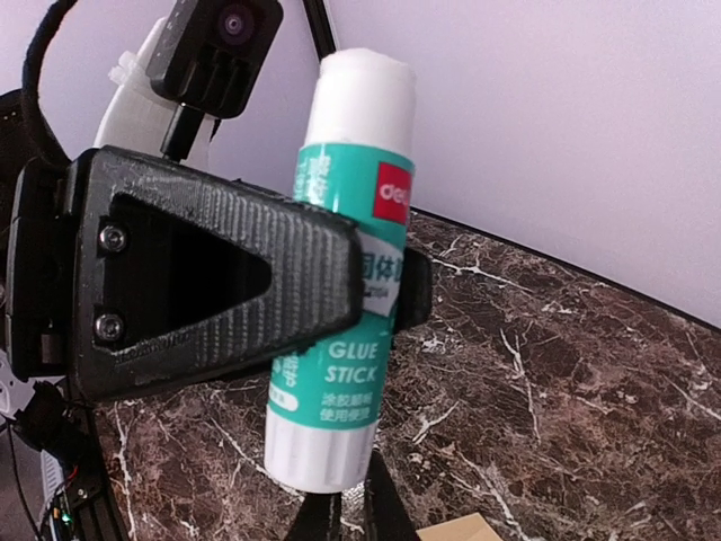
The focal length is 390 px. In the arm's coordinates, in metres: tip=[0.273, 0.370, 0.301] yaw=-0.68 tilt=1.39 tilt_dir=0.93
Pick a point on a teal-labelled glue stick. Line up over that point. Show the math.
Teal-labelled glue stick: pixel (354, 174)
Going straight down, the gripper lands at: (351, 467)
Error right in the picture ≈ 0.015 m
Error up in the picture ≈ 0.018 m
Picture right, in the arm's axes = (cos(yaw), sin(yaw)) = (cos(-0.68), sin(-0.68)) = (0.778, -0.629)
Picture up, in the arm's axes = (-sin(yaw), cos(yaw)) = (0.629, 0.778)
Move = error right × picture right + error up × picture up = 0.015 × (0.778, -0.629) + 0.018 × (0.629, 0.778) = (0.023, 0.005) m
New position = tip + move = (0.273, 0.370) + (0.023, 0.005) = (0.296, 0.375) m
Length of the move = √(0.023² + 0.005²) = 0.024 m
Already lined up (within 0.02 m)? 0.024 ≥ 0.02, so no
